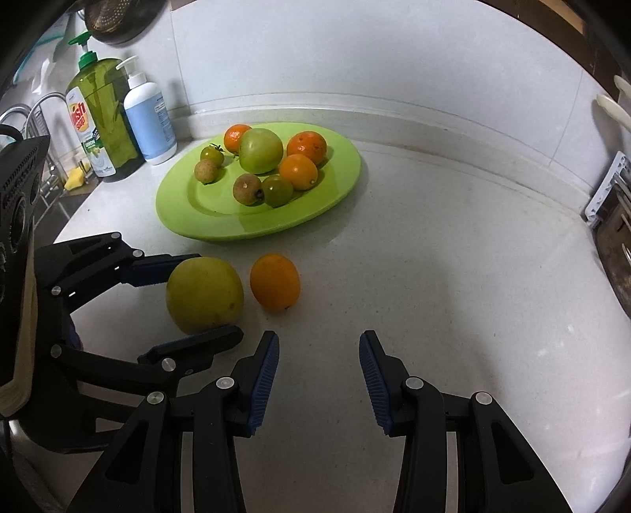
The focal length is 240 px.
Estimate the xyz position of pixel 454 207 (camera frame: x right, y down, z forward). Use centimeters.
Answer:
(14.3, -6.7, 22.1)

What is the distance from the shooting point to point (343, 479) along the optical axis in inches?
3.87

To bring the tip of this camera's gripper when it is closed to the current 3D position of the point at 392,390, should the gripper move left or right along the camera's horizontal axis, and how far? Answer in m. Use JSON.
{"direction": "right", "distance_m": 0.024}

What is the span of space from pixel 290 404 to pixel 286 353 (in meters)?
0.03

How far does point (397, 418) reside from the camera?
2.54 inches

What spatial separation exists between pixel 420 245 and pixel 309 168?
0.12 m

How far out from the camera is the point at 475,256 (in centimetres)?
18.5

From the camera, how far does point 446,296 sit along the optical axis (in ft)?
0.54

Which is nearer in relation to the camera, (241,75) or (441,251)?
(441,251)

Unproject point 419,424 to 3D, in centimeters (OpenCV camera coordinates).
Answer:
(2.9, 4.4, 5.6)

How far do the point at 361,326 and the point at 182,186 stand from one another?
0.769ft

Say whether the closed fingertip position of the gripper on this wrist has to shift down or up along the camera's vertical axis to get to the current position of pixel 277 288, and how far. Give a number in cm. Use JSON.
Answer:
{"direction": "up", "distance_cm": 2.6}

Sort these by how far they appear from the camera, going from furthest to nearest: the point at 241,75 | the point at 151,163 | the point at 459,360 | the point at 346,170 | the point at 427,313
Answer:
1. the point at 151,163
2. the point at 241,75
3. the point at 346,170
4. the point at 427,313
5. the point at 459,360

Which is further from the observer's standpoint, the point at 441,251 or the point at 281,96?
the point at 281,96

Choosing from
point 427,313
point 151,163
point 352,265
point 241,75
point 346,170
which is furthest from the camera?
point 151,163

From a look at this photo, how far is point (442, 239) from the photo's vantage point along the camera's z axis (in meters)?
0.20

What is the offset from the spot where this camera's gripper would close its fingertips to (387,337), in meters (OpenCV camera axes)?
(0.043, 0.006, 0.019)

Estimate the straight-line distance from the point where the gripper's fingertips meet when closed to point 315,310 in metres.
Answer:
0.03

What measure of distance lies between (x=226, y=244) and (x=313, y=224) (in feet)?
0.25

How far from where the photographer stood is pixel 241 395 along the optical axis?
0.07 m

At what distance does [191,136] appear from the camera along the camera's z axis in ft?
1.08

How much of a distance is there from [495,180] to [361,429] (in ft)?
1.13

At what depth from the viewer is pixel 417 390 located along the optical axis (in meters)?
0.07

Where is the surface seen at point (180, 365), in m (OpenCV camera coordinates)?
(-0.066, 0.045, 0.097)

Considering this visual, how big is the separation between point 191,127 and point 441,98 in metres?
0.38

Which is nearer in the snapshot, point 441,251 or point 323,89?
point 441,251

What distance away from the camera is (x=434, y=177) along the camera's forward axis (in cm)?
25.1
